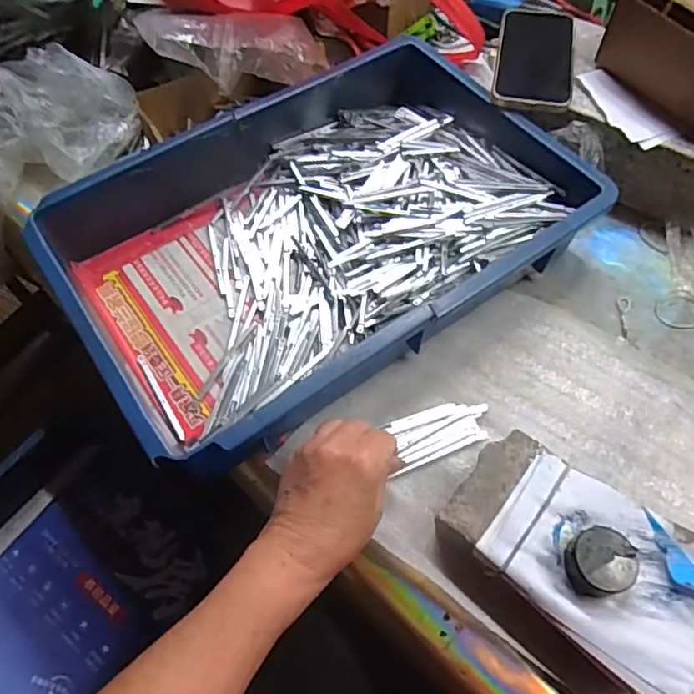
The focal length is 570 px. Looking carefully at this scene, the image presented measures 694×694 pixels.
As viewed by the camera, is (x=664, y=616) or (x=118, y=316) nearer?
(x=664, y=616)

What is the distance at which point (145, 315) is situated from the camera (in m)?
0.50

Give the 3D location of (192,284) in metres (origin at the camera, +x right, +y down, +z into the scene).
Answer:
(-0.140, -0.056, 0.515)

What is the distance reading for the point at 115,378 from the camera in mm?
388

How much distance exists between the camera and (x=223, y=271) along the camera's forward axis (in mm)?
522

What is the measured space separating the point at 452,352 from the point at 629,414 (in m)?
0.15

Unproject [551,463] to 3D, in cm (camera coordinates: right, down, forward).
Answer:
(14.2, 8.1, 39.5)

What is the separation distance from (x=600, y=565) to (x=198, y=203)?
1.496ft

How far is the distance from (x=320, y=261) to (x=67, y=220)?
220 millimetres

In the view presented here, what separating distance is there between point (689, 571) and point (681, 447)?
0.12m

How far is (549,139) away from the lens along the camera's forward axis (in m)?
0.52

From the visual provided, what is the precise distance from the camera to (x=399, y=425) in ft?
1.48

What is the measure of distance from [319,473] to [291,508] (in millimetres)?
28

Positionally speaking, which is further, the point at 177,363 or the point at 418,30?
the point at 418,30

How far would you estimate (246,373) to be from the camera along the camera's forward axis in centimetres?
46.6

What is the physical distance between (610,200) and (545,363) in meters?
0.15

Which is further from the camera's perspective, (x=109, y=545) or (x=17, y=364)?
(x=17, y=364)

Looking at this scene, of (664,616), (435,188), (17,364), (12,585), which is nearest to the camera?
(664,616)

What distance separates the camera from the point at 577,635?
345 mm

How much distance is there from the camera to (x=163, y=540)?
2.185 ft

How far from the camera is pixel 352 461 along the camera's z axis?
0.34 m

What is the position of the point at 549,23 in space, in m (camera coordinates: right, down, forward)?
(0.203, -0.325, 0.573)

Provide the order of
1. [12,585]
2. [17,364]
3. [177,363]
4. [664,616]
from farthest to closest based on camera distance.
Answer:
1. [17,364]
2. [12,585]
3. [177,363]
4. [664,616]
